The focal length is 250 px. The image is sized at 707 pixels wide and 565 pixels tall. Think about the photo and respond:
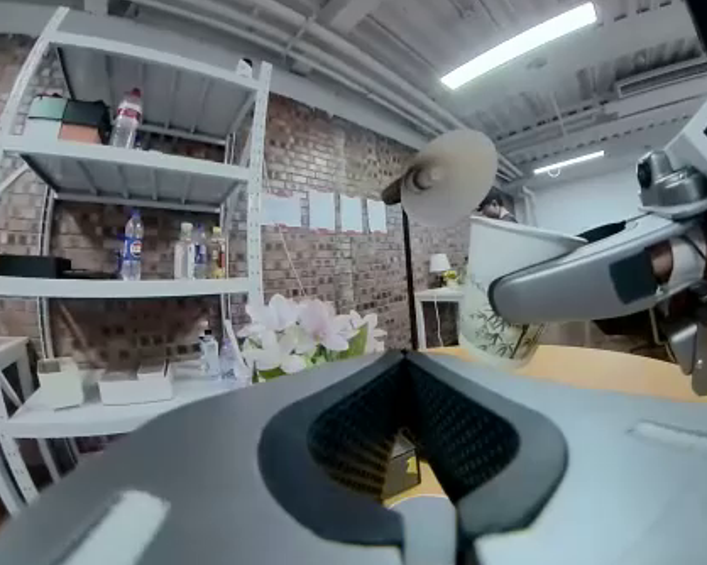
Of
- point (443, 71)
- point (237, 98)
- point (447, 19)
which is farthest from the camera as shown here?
point (443, 71)

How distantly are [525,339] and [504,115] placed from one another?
150.12 inches

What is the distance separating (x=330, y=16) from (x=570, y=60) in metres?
2.158

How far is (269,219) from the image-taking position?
1594 millimetres

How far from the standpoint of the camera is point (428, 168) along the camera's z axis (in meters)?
0.324

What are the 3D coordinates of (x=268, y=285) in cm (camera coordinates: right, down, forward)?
(-52.8, 2.4, 159.8)

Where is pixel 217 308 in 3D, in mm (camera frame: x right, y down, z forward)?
(-755, 163, 1401)

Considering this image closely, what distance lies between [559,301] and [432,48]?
103.68 inches

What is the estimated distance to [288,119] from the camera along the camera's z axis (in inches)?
64.07

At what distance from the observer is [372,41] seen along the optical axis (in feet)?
5.131

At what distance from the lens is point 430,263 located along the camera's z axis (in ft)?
8.687

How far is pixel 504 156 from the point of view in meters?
3.268

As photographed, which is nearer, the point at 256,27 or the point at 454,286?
the point at 256,27

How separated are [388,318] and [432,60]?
2.479 m

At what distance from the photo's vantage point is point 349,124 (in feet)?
6.499

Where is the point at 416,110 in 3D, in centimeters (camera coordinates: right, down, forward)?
(57.2, -163.8, 202.6)

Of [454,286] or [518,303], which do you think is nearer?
[518,303]

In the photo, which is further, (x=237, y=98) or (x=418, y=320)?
(x=418, y=320)

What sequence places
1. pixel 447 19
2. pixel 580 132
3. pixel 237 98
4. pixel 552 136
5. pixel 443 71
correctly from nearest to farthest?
pixel 237 98, pixel 447 19, pixel 443 71, pixel 580 132, pixel 552 136

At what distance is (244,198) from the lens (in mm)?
1486

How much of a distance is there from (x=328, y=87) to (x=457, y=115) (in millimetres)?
1501

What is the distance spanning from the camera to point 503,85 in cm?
176.2

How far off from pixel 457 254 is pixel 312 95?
8.025ft
